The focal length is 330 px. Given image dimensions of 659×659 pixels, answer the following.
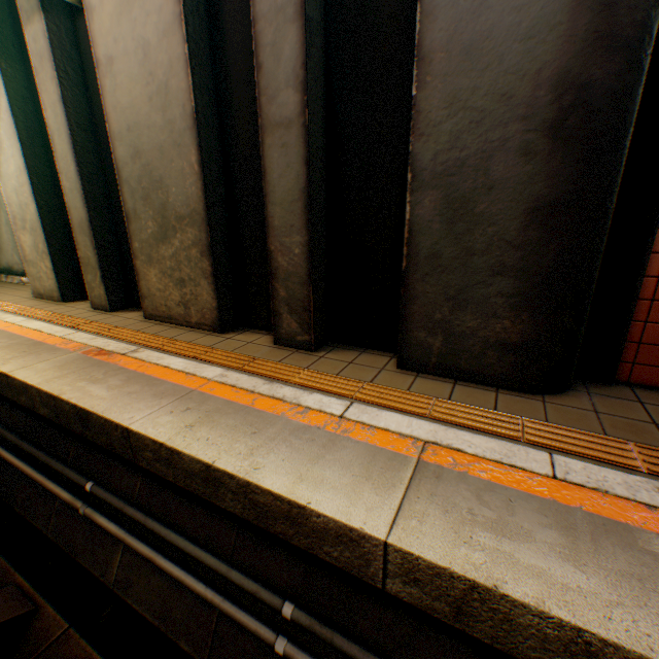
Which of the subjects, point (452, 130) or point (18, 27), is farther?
point (18, 27)

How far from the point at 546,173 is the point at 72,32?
6.29 meters

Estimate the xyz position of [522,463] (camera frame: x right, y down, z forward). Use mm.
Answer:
(1179, 820, 2012)

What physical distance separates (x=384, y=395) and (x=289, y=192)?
7.21ft

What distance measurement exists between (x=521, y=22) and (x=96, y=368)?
4608 mm

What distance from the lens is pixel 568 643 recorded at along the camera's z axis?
1.26 m

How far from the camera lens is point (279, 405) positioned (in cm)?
271

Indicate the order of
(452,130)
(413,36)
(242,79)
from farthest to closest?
(242,79)
(413,36)
(452,130)

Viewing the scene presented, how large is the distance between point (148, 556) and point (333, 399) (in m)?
1.72

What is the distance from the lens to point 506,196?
2488 mm

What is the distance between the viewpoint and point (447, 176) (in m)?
2.63

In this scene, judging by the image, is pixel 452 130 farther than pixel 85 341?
No

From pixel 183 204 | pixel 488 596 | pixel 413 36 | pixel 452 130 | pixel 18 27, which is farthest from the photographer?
pixel 18 27

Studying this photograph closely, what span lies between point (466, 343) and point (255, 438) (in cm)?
195

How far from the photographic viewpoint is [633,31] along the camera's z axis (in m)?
2.02

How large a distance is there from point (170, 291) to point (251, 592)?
3862mm

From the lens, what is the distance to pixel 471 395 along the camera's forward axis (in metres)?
2.79

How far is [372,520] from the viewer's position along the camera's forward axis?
1.66m

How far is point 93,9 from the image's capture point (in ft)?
12.7

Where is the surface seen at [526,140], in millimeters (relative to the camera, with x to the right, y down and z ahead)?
(1399, -1341, 2338)

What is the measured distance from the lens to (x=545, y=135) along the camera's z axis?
7.49ft

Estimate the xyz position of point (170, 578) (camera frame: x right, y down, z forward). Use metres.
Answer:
(-1.12, 1.76, 2.33)

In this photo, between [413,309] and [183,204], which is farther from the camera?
[183,204]
